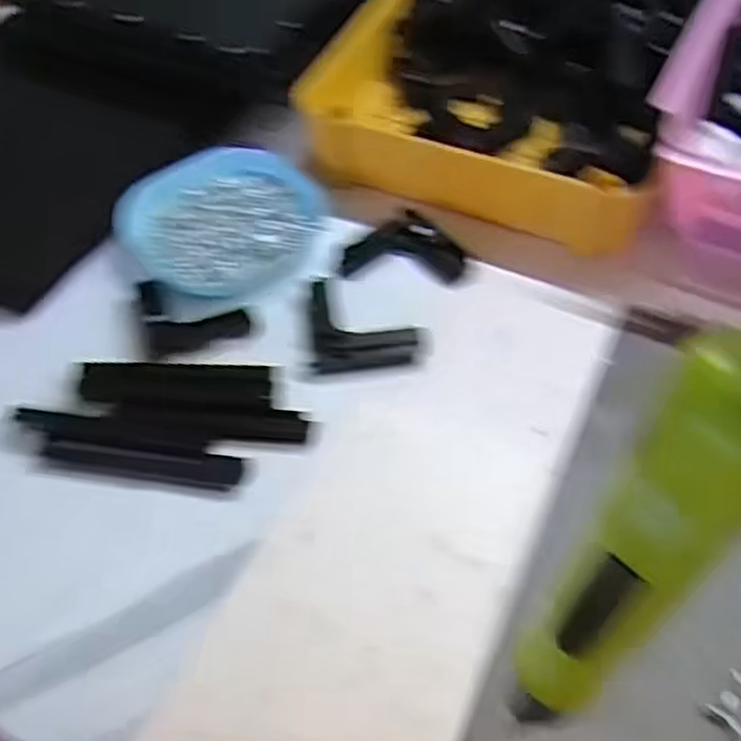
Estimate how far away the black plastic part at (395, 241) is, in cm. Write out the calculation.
Endpoints: (343, 250), (469, 258)
True size ~ 9.1 cm
Size in the image = sqrt((469 - 343)**2 + (258 - 250)**2) = 126 px
Focal length ~ 760 px
Distance from the camera = focal length * true size / size in the image = 760 * 9.1 / 126 = 54.9 cm
